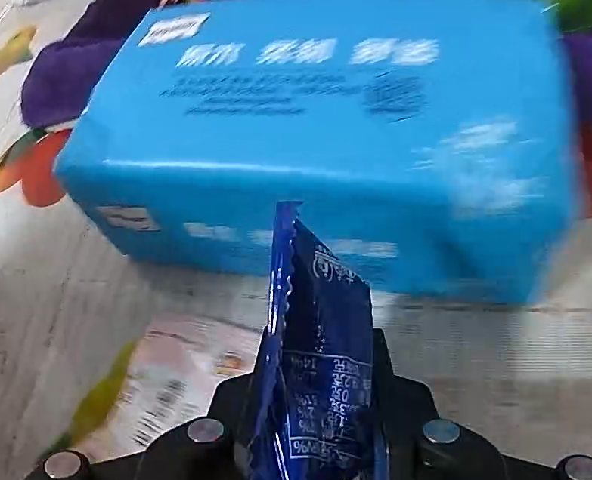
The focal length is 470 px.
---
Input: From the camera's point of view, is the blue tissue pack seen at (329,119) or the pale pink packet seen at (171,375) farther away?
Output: The pale pink packet
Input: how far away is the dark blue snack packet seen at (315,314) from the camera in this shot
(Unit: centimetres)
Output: 9.0 cm
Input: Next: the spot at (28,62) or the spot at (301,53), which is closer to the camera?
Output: The spot at (301,53)
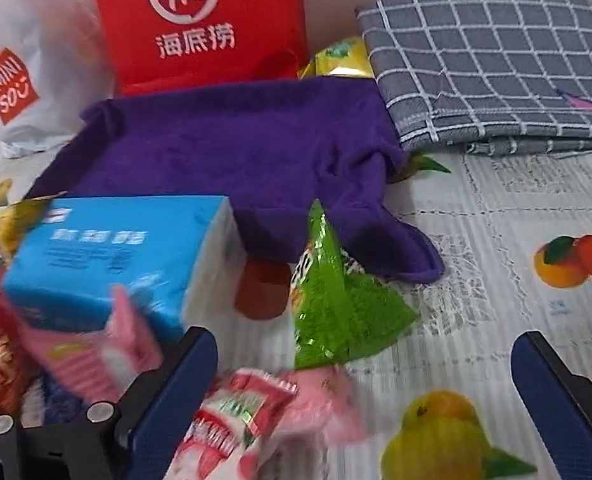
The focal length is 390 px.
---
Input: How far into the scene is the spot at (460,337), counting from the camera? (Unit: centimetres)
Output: 20.2 cm
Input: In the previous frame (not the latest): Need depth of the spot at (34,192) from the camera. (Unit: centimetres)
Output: 21.5 cm
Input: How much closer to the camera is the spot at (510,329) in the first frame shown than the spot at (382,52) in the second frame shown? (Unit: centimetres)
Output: 22.4 cm
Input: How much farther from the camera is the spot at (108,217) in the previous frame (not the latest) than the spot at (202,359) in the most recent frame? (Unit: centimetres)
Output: 4.5 cm
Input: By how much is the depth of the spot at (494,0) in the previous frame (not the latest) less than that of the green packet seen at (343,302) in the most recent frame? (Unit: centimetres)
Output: 6.3 cm
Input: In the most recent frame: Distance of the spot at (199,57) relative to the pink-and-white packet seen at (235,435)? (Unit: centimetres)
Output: 37.7 cm
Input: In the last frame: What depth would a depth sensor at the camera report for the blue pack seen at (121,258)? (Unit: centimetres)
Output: 20.2 cm
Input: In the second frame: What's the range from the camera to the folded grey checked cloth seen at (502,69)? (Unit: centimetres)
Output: 34.5 cm
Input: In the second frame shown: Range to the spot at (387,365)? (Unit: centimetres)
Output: 20.1 cm
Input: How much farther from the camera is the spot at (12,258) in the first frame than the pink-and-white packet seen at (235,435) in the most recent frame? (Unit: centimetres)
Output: 3.9 cm
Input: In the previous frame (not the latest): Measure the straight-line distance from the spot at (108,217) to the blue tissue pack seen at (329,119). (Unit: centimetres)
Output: 8.4 cm
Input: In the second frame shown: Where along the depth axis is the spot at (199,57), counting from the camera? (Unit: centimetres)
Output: 39.1 cm
